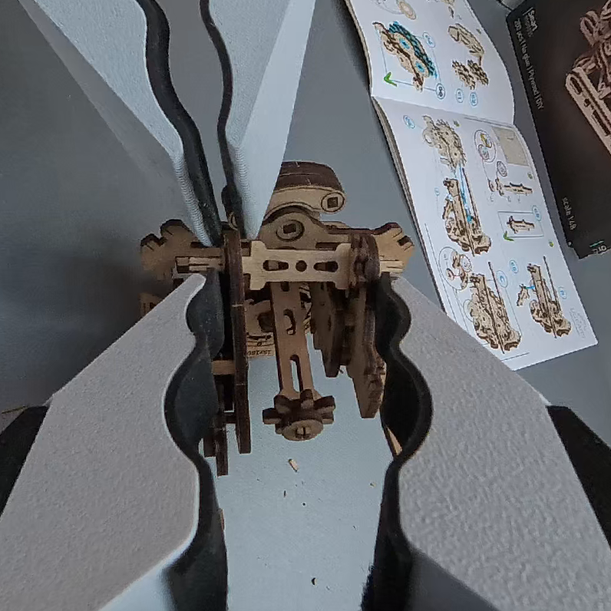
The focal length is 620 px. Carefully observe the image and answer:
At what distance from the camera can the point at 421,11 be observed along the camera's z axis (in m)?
0.373

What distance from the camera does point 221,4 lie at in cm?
12.2

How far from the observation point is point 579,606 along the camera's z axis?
64 millimetres

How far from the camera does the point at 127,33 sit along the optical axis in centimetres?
12.3

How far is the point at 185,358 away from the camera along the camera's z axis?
102 mm

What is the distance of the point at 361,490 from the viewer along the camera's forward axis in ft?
0.745
